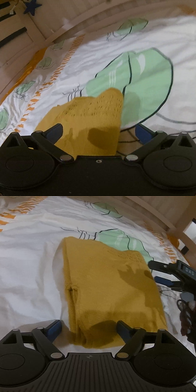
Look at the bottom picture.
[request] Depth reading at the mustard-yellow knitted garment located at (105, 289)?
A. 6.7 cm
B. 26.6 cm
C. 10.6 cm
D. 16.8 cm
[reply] D
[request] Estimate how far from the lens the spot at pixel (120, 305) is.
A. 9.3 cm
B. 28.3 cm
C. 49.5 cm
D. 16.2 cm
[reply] D
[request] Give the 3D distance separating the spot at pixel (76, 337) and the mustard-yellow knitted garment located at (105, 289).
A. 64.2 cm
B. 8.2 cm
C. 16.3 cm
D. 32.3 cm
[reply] B
